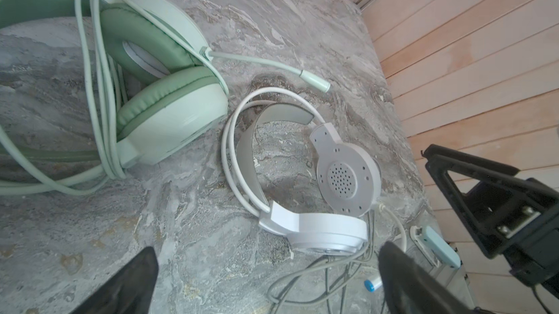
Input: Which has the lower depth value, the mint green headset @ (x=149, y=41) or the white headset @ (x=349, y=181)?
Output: The mint green headset.
